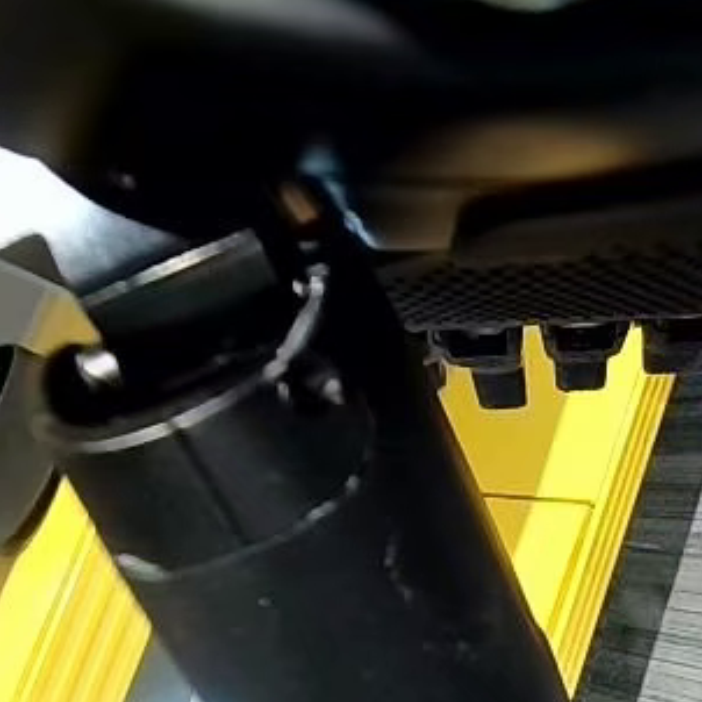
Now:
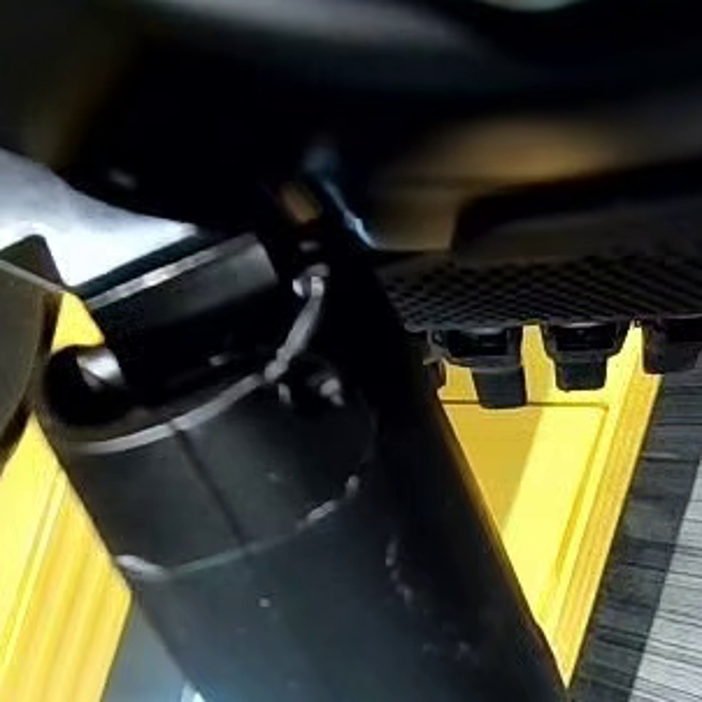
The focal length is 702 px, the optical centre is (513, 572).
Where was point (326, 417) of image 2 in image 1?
on the gripper
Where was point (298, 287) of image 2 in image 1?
on the gripper
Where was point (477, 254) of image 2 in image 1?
on the gripper
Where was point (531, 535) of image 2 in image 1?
hidden
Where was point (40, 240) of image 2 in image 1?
on the gripper
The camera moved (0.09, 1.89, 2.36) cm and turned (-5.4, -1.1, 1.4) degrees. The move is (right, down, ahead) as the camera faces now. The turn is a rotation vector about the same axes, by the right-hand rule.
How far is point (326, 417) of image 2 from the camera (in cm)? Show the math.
Match in image 1: it moves with the camera, so can't triangulate
Depth ≈ 6.3 cm
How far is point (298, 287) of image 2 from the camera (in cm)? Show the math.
Match in image 1: it moves with the camera, so can't triangulate
Depth ≈ 6.3 cm
